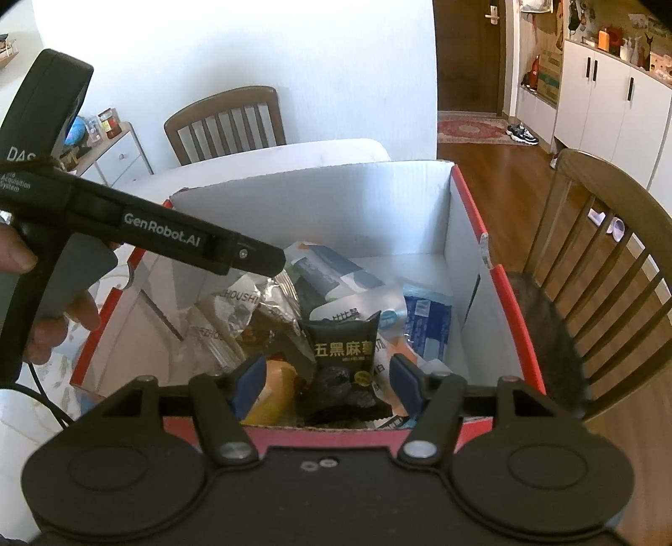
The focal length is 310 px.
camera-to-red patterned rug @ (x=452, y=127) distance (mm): 2170
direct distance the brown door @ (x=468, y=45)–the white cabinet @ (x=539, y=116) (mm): 843
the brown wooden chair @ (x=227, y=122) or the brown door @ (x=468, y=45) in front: brown wooden chair
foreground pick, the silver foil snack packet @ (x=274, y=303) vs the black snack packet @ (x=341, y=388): black snack packet
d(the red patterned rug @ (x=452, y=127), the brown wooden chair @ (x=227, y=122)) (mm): 1904
